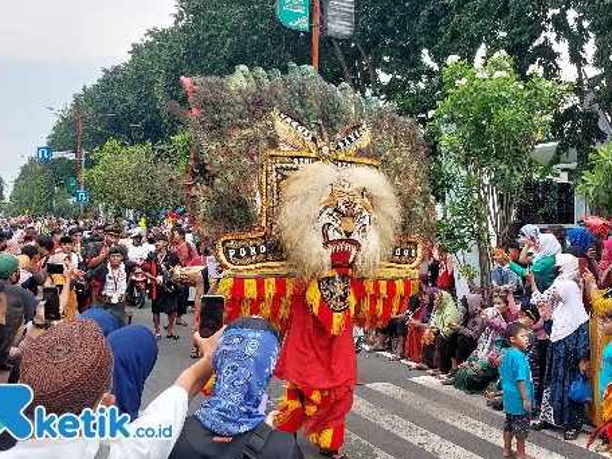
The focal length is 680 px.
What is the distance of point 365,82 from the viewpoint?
825 inches

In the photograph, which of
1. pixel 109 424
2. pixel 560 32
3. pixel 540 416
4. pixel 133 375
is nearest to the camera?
pixel 109 424

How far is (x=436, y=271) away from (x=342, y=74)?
11.6m

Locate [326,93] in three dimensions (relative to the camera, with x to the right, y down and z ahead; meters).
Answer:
(0.18, -1.16, 5.75)

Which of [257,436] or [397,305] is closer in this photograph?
[257,436]

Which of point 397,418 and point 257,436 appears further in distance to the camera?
point 397,418

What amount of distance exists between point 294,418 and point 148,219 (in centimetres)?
2230

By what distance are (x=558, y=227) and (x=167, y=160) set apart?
17.7 meters

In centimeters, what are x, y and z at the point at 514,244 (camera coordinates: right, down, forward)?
(264, 20, 844)

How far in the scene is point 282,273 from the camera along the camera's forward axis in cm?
522

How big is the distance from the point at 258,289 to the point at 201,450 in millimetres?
2936

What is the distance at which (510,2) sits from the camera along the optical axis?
13.4 metres

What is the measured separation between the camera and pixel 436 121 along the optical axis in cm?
975

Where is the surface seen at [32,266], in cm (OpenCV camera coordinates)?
(-339, 46, 864)

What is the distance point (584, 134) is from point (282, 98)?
8138 millimetres

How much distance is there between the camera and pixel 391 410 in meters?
6.93

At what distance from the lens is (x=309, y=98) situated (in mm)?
5617

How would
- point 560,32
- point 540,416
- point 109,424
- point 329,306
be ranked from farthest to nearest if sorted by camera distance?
point 560,32 → point 540,416 → point 329,306 → point 109,424

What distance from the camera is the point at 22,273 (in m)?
7.26

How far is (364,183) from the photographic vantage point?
5.12 metres

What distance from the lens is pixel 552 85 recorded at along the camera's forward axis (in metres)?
9.46

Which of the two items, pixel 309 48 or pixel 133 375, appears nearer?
pixel 133 375

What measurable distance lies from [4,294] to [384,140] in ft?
10.5
